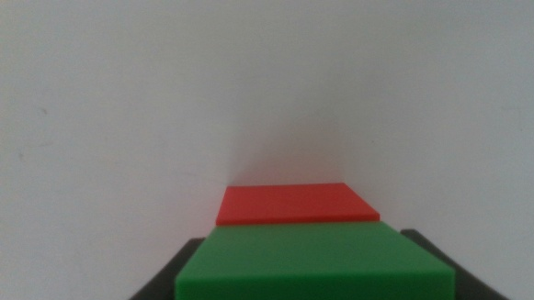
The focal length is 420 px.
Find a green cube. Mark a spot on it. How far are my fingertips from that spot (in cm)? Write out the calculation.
Where the fingertips would meet: pixel (307, 273), depth ≈ 11.9 cm
Green cube: pixel (316, 274), depth ≈ 8.7 cm
Ahead = object depth - fingertip depth = 8.7 - 11.9 = -3.2 cm
Right of the fingertips ≈ 0.1 cm
Down from the fingertips ≈ -0.8 cm
Straight-line distance = √(ahead² + right² + down²) = √((-3.2)² + 0.1² + (-0.8)²) = 3.3 cm
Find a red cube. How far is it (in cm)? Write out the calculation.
Pixel: (296, 202)
Edge pixels: (221, 206), (365, 202)
Apparent size = √((365 - 221)² + (206 - 202)²) = 144 px
Real size ≈ 5.6 cm
Distance = focal length × real size / apparent size = 420 × 5.6 / 144 = 16.3 cm
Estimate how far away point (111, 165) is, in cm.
16.6
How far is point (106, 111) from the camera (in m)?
0.16
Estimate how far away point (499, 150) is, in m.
0.18
